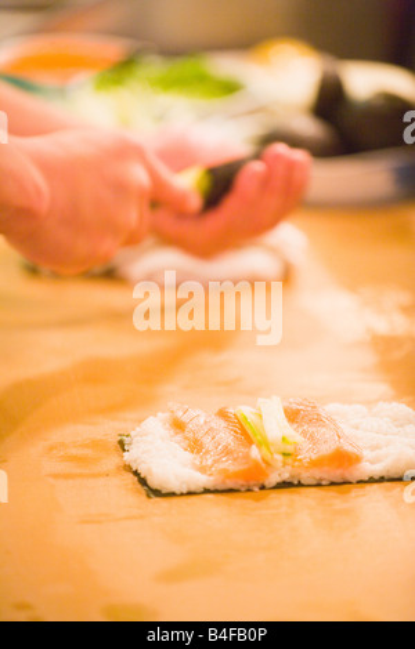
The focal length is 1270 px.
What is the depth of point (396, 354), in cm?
103.1
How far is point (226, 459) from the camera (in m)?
0.813
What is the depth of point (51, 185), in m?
0.956
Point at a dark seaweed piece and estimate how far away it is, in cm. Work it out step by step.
Pixel: (231, 490)
Edge pixels: (132, 471), (400, 479)
Span in the image = √((400 - 132)² + (479 - 471)²) = 268 px
True span ≈ 17.0 cm
Distance from the camera = focal length · true span / span in the image = 1270 · 17.0 / 268 = 80.6 cm
